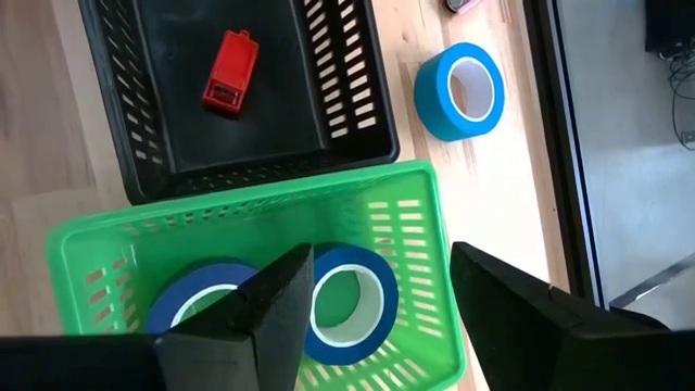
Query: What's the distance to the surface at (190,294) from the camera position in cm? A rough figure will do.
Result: approximately 15 cm
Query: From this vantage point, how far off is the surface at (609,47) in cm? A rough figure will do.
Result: approximately 190 cm
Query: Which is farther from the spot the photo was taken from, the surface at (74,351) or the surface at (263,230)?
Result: the surface at (263,230)
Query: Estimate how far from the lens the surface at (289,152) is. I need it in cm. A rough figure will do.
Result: approximately 19 cm
